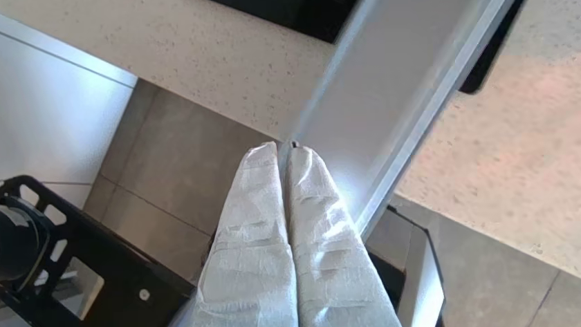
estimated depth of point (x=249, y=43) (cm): 42.9
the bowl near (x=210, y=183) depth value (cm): bowl not found
